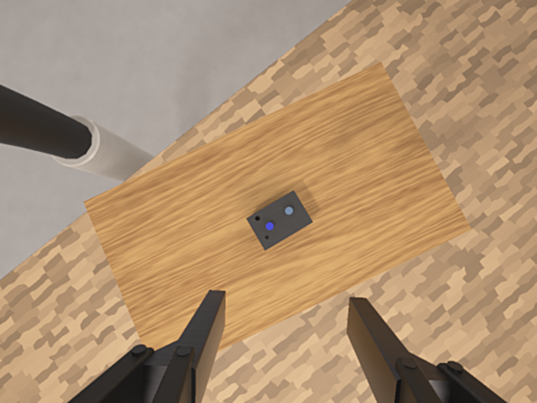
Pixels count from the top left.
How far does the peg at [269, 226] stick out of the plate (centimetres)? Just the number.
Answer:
1
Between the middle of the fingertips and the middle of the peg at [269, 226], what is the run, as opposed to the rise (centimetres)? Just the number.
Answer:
5
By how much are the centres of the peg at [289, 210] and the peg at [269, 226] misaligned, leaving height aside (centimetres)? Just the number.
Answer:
4
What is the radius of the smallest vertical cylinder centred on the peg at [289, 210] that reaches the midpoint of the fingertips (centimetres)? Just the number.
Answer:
7
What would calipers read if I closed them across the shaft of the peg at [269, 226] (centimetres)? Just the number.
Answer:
1
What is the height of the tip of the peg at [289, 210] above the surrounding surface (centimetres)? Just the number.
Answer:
1
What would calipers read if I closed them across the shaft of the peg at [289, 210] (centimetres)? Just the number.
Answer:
1
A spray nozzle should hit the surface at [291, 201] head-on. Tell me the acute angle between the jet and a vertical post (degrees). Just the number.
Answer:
0
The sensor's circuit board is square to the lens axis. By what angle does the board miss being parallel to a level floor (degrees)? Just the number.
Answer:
5
